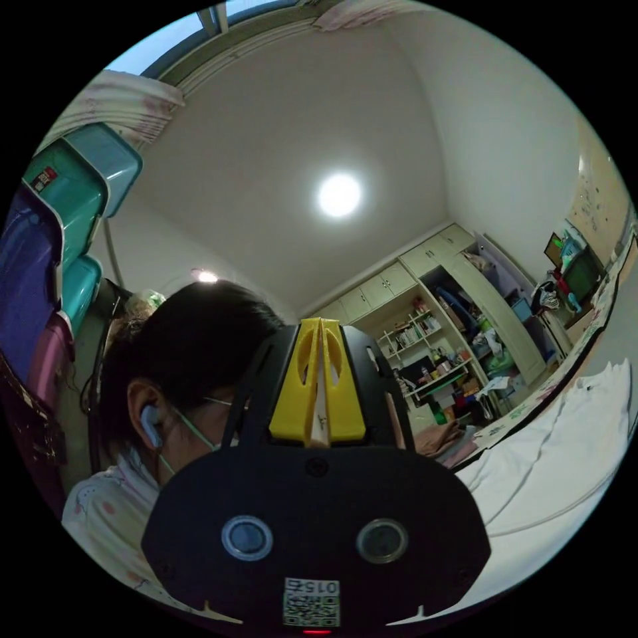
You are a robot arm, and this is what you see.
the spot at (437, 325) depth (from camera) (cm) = 402
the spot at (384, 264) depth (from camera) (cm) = 461
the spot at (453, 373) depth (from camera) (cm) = 320
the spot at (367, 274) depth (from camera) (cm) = 481
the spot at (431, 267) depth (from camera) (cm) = 385
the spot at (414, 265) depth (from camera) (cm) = 414
